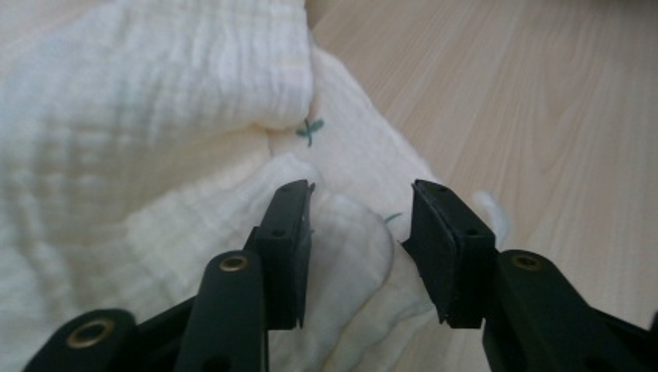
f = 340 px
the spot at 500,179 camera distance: 6.1 inches
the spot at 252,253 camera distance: 2.8 inches
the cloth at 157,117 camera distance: 4.1 inches
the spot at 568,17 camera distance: 9.1 inches
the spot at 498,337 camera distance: 2.6 inches
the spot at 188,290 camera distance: 3.6 inches
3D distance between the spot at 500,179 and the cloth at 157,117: 5.6 inches
